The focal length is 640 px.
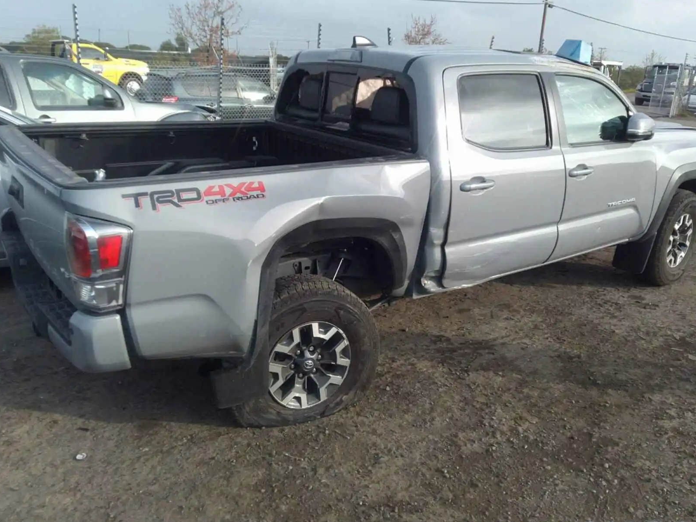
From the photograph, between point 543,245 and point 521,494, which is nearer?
point 521,494

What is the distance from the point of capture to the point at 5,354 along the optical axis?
4039mm

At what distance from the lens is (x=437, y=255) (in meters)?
3.67

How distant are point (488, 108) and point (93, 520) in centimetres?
300

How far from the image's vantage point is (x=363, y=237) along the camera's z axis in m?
3.35

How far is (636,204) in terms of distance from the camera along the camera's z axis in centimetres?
481

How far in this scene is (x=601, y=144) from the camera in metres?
4.48

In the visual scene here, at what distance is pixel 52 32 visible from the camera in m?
30.9

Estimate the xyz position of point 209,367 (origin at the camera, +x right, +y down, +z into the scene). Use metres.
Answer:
(-0.69, 0.52, 3.16)

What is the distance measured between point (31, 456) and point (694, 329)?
4334 millimetres

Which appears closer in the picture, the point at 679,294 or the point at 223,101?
the point at 679,294

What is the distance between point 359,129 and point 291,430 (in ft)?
6.45

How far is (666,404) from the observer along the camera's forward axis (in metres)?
3.63

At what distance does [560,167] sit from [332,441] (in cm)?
229

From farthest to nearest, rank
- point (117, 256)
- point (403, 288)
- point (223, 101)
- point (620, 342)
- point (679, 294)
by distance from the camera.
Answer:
point (223, 101) > point (679, 294) > point (620, 342) > point (403, 288) > point (117, 256)

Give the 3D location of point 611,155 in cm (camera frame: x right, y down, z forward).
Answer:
(186, -74, 449)

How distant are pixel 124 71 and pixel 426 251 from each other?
20.2 m

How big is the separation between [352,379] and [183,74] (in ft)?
37.5

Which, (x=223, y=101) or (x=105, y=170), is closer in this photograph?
(x=105, y=170)

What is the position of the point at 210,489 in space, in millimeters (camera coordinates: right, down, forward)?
(-618, 1029, 2884)

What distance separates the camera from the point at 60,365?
3937 millimetres

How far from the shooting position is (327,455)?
3.14 metres

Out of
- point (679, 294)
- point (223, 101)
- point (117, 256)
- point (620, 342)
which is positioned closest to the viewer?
point (117, 256)
